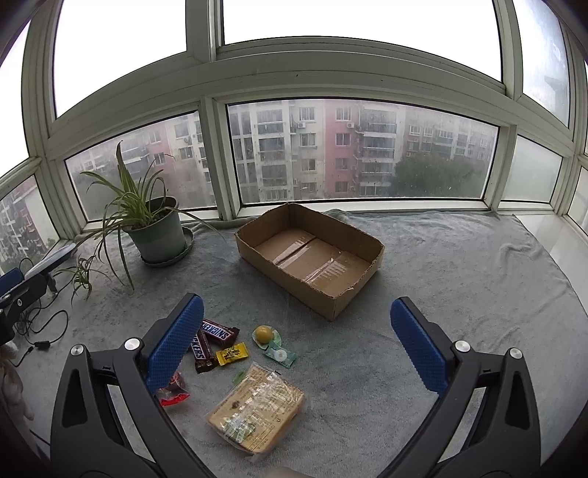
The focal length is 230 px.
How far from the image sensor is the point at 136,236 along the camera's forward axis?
39.5cm

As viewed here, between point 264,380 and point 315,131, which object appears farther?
point 315,131

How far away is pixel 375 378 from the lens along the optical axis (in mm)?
251

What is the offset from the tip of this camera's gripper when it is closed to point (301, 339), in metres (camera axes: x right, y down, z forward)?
(0.008, 0.125, 0.188)

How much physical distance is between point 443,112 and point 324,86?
13.64 inches

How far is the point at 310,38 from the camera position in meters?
0.362

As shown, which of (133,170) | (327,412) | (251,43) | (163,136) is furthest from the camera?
(133,170)

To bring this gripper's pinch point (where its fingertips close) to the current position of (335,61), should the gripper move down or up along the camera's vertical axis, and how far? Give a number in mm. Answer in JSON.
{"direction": "up", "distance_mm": 380}

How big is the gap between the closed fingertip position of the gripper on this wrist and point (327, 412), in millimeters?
216

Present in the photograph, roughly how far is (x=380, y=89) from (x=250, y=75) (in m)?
0.276

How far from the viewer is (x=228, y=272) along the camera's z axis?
441 millimetres

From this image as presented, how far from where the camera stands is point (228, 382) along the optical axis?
0.258m

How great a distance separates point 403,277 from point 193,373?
1.335 ft

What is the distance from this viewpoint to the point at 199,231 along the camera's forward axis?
567mm

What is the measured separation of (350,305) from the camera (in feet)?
1.193

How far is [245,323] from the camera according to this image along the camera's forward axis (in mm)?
343

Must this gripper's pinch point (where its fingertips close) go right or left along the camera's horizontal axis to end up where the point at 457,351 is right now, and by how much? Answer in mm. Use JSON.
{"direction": "right", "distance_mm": 60}

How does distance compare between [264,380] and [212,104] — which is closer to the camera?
[264,380]

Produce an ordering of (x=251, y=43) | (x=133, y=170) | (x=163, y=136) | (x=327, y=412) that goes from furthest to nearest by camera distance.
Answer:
1. (x=133, y=170)
2. (x=163, y=136)
3. (x=251, y=43)
4. (x=327, y=412)

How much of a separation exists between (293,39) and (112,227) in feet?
1.797

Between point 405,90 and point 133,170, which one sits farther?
point 133,170

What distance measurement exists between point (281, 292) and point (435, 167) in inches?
21.81

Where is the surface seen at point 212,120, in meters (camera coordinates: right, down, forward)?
(-0.185, -0.252, 0.439)

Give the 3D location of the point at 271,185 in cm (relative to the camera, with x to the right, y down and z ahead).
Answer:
(-6.3, -12.4, 59.2)

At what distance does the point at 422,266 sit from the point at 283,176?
402mm

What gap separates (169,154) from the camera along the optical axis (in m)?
0.519

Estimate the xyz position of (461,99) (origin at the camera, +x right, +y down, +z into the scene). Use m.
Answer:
(0.412, -0.331, 0.375)
